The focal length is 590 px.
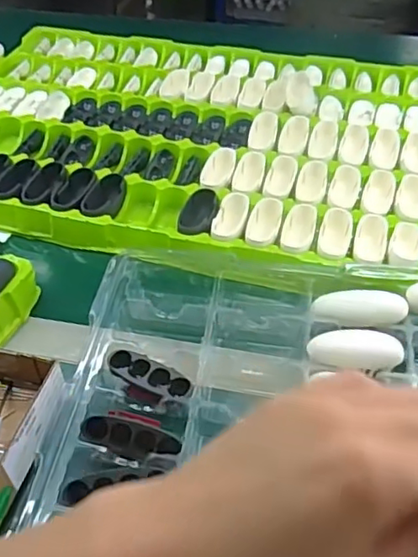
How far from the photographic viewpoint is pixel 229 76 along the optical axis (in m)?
0.741

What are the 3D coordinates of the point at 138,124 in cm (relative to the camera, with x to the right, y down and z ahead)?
(-8.1, -17.3, 68.4)

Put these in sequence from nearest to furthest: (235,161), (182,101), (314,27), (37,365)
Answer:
(37,365) < (235,161) < (182,101) < (314,27)

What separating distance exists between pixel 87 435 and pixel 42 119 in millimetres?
435

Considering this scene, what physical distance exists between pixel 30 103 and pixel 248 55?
11.27 inches

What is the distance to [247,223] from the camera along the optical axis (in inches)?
21.37

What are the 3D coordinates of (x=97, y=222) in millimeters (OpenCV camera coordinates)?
(-101, -50, 538)

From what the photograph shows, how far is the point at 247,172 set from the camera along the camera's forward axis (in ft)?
1.989

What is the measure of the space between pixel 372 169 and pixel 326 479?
0.491 meters

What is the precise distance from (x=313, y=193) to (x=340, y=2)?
5.558 ft

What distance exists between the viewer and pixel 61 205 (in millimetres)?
556

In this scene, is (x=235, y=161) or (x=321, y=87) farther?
(x=321, y=87)

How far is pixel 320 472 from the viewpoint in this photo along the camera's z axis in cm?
16.2

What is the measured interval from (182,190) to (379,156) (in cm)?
21.0

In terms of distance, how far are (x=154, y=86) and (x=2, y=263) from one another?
359 mm

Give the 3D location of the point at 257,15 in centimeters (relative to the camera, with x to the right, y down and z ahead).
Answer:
(19.1, -104.2, 246.9)

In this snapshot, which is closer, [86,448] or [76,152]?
[86,448]

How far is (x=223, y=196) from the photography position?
0.570 meters

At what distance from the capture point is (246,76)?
2.452 ft

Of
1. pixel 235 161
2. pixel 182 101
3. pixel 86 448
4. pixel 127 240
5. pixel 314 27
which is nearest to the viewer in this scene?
pixel 86 448

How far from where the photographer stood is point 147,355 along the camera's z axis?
414mm

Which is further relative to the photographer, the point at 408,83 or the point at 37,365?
the point at 408,83

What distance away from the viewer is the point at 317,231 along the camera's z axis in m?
0.536
